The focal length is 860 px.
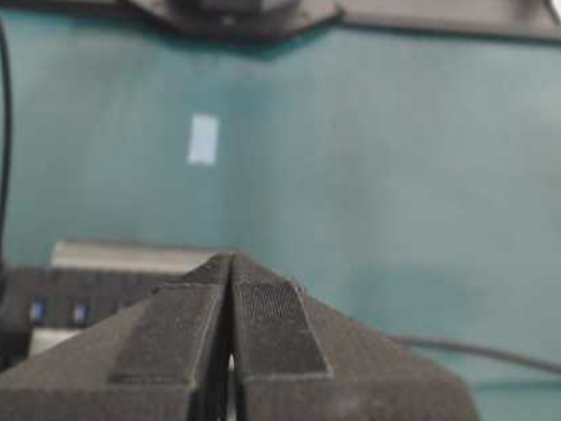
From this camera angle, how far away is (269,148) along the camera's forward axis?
0.605m

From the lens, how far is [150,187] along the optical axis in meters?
0.557

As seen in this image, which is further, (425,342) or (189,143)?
(189,143)

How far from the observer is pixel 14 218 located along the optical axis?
520 millimetres

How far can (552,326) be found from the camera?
0.498m

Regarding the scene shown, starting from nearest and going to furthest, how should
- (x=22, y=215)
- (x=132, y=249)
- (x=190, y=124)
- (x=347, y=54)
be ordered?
(x=132, y=249)
(x=22, y=215)
(x=190, y=124)
(x=347, y=54)

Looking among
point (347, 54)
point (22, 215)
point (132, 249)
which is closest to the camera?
point (132, 249)

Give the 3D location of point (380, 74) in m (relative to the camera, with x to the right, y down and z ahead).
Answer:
(0.080, -0.110, 0.698)

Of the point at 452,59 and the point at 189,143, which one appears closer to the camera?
the point at 189,143

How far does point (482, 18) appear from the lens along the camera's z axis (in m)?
0.795

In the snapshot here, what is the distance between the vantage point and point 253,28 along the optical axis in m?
0.720

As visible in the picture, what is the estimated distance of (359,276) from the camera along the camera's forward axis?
513 millimetres

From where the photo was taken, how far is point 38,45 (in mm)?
681

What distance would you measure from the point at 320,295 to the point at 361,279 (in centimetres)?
2.9

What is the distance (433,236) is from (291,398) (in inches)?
18.65

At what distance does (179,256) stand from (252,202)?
0.419ft

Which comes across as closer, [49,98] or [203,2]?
[49,98]

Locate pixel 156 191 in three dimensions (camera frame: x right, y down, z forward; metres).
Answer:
(-0.080, -0.012, 0.555)

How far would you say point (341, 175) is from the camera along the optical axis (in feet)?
1.931

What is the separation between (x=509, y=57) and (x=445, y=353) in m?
0.358

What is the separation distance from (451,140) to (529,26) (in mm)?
210

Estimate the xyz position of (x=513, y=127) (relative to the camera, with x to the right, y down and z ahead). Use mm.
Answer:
(177, -63, 658)

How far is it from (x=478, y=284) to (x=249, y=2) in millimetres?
342
